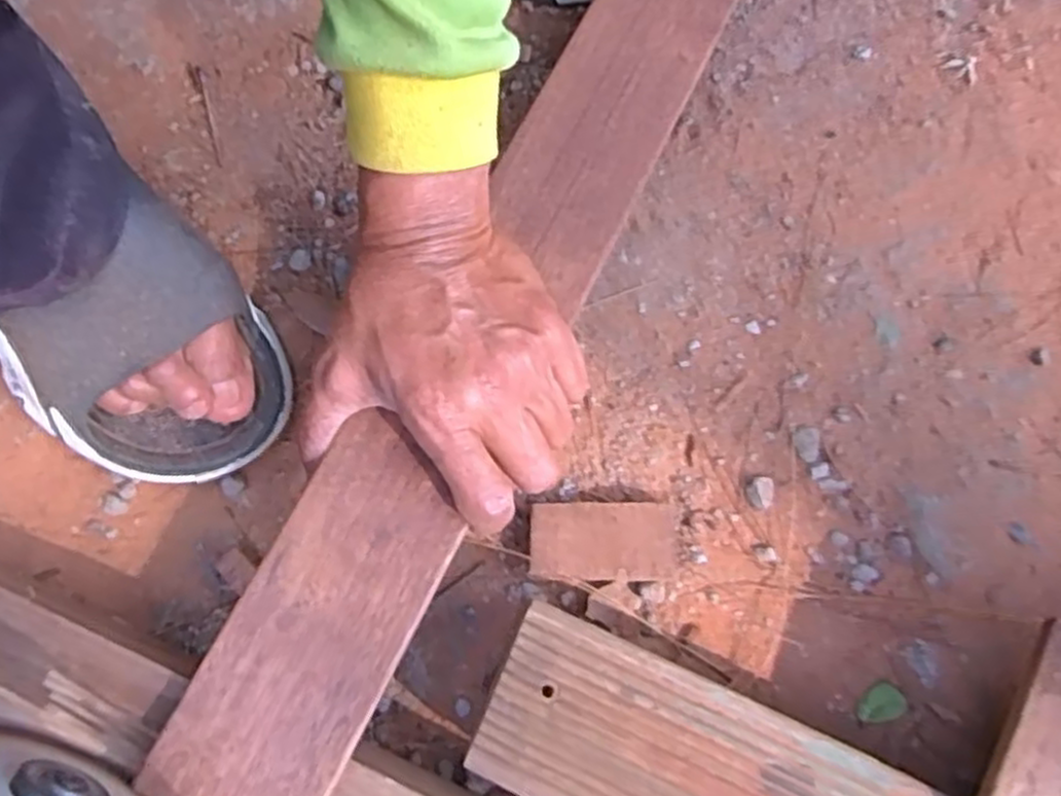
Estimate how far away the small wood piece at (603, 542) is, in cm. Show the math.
Edge pixels: (529, 542), (677, 542)
Real size: about 6.6 cm
Size in the image = 677 - 529 = 148 px
Focal length: about 790 px
Distance from the camera = focal length * real size / size in the image = 790 * 6.6 / 148 = 35.2 cm
